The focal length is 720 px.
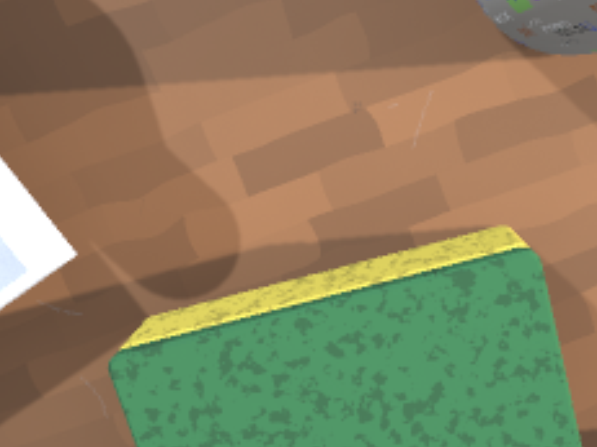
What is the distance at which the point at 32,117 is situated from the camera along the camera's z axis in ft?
0.62

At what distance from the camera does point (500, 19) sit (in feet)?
0.53

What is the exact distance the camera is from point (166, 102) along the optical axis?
185mm

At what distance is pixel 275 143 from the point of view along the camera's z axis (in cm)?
18.5

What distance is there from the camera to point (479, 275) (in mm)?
156

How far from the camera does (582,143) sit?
7.00 inches

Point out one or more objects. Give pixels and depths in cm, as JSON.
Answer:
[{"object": "sponge", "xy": [355, 412], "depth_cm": 16.5}]

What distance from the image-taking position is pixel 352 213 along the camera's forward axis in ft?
0.61

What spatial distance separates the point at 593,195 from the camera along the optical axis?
0.18m
